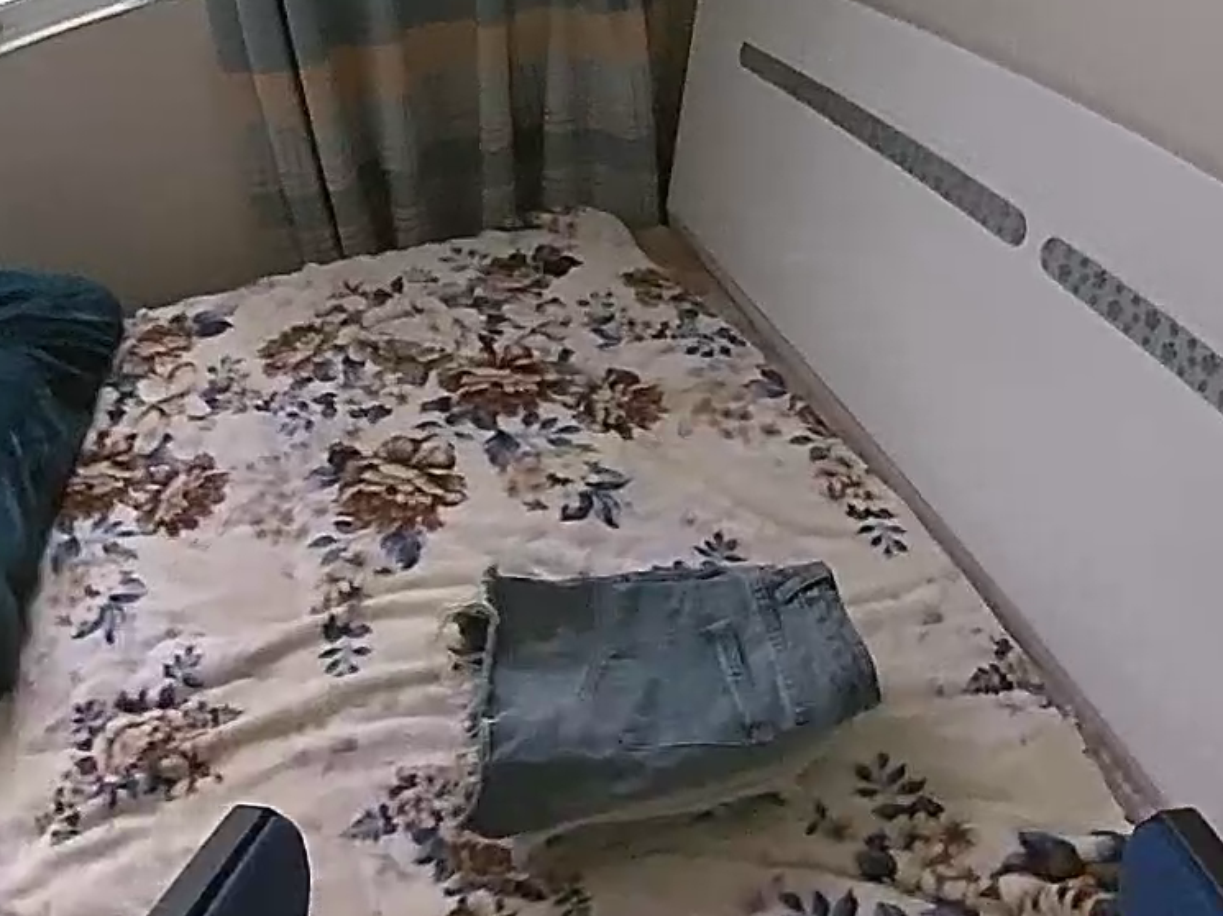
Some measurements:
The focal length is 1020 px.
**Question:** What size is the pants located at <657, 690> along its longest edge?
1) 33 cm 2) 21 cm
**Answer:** 1)

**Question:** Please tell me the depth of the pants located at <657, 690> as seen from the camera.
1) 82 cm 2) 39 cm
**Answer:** 1)

